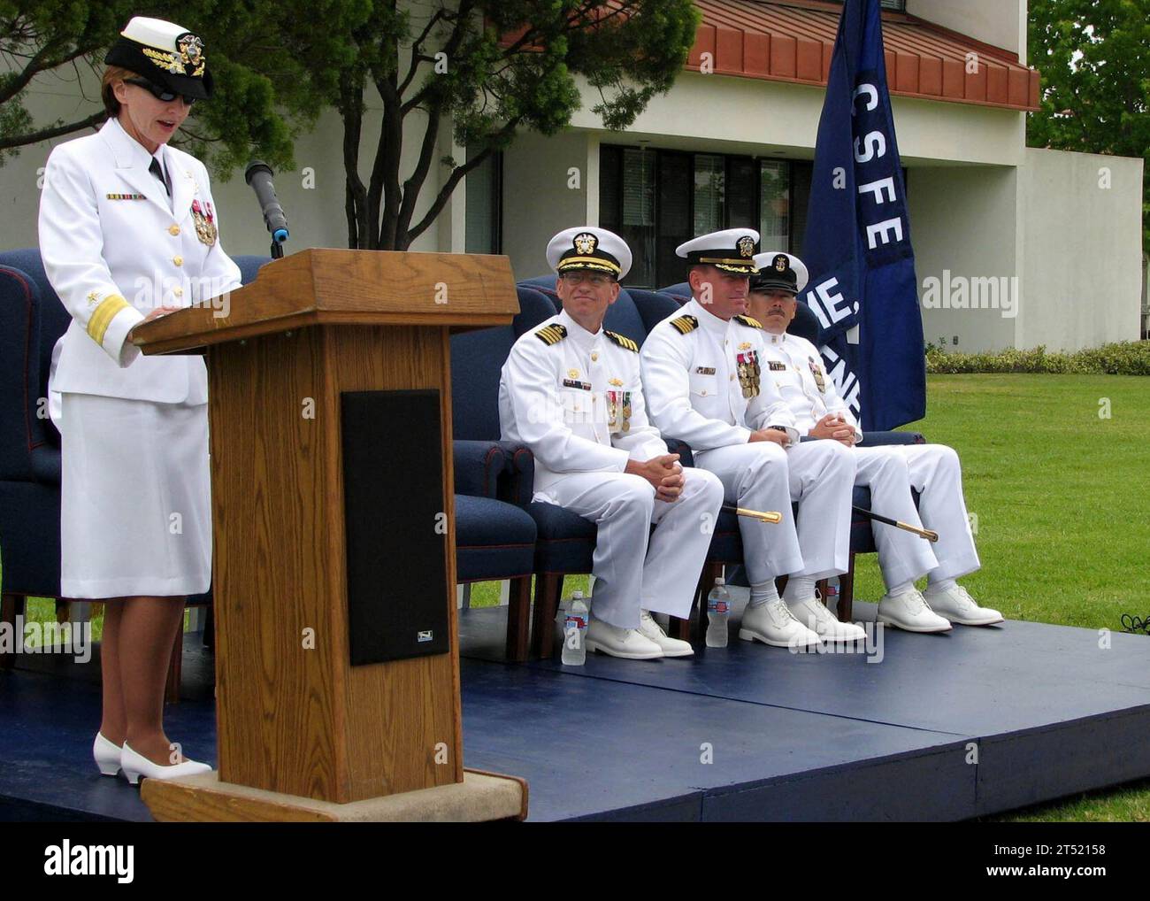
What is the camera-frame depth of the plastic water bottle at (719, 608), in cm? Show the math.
Edges: (720, 576), (717, 648)
True span parallel to the image plane: about 26.3 cm
Span in pixels = sqrt((720 - 717)^2 + (648 - 576)^2) = 72 px
Focal length: about 1680 px
Distance = focal length * true span / span in pixels = 1680 * 26.3 / 72 = 613.7 cm
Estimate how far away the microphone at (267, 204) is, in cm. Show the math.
Edges: (255, 161), (281, 257)
True span parallel to the image plane: about 21.8 cm
Span in pixels = sqrt((281 - 255)^2 + (257 - 161)^2) = 99 px
Distance = focal length * true span / span in pixels = 1680 * 21.8 / 99 = 369.9 cm
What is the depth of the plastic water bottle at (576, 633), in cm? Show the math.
Edges: (577, 590), (572, 667)
True span parallel to the image plane: about 26.1 cm
Span in pixels = sqrt((577 - 572)^2 + (667 - 590)^2) = 77 px
Distance = focal length * true span / span in pixels = 1680 * 26.1 / 77 = 569.5 cm
